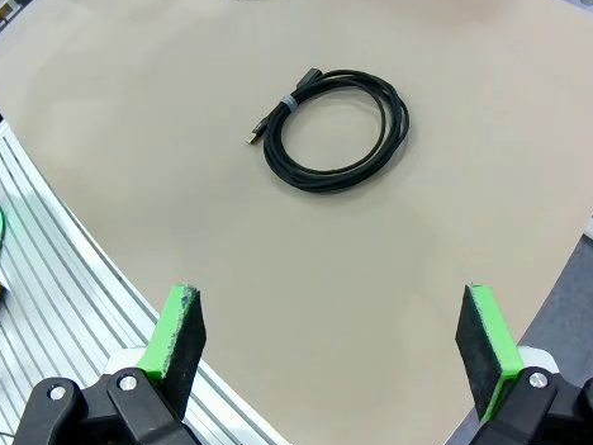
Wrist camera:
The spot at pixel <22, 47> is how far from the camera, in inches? The spot at pixel <22, 47> sits 31.6 inches from the camera.
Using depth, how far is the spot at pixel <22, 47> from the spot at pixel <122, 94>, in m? Taking depth into account, the spot at pixel <22, 47> and the spot at pixel <122, 94> are 0.428 meters apart.
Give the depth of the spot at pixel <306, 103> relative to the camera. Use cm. Relative to the camera, the spot at pixel <306, 103> sits at a depth of 50.5 centimeters.
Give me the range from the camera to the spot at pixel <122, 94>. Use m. The depth of the spot at pixel <122, 94> is 0.610 meters.
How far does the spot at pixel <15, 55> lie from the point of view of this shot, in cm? Measured from the camera, the spot at pixel <15, 55> is 79.8 centimeters away.
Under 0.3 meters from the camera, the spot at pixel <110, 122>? nope
